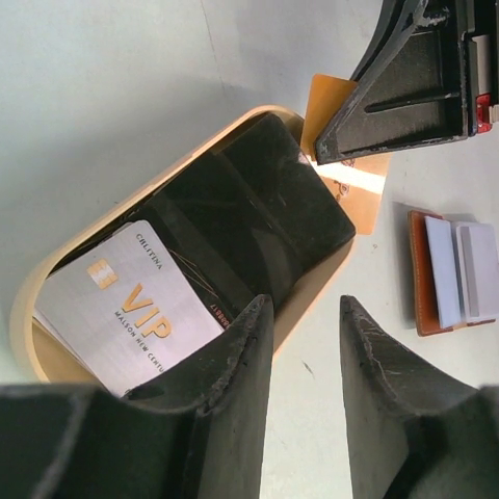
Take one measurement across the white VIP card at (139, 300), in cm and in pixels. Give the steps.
Physical size ≈ 5.6 cm
Opposite edges: (73, 354), (180, 268)
Size in pixels = sqrt((180 - 73)^2 + (354 - 268)^2) = 137 px
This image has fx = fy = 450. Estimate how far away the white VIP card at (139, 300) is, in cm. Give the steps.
Distance = focal length * physical size / size in pixels = 450 * 5.6 / 137 = 18.4 cm
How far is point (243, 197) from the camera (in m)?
0.239
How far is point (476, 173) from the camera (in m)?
0.496
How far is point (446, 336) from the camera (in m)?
0.408
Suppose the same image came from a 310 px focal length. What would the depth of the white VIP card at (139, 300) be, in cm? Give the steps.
Distance = focal length * physical size / size in pixels = 310 * 5.6 / 137 = 12.7 cm
